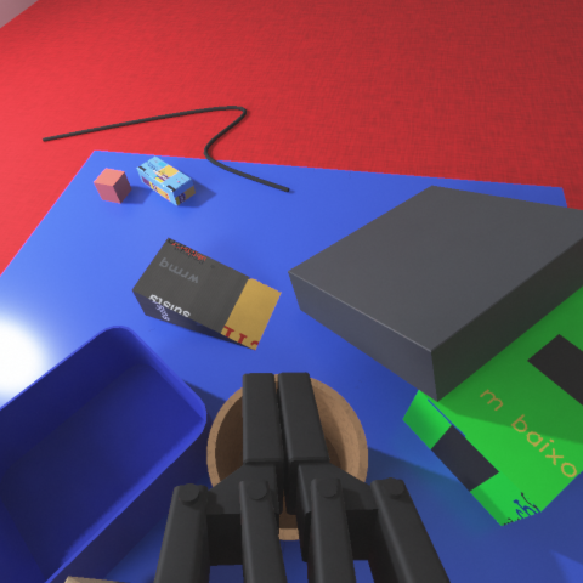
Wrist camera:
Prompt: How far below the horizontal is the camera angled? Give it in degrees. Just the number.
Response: 54

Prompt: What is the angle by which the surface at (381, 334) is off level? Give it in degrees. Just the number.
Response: 90

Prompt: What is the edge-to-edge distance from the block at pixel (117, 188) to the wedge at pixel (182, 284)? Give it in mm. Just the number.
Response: 101

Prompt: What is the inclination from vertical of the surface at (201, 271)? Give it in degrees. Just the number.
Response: 70

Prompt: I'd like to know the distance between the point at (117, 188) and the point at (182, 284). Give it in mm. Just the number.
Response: 142

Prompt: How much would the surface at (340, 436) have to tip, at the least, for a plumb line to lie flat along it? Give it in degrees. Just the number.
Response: 6

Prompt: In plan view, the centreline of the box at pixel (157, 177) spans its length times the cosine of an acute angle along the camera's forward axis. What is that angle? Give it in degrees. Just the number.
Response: 47

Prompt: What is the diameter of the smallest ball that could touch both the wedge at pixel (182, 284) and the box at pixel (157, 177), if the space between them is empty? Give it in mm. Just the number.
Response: 70

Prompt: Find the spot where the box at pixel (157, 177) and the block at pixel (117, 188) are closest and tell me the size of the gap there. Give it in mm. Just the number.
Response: 13

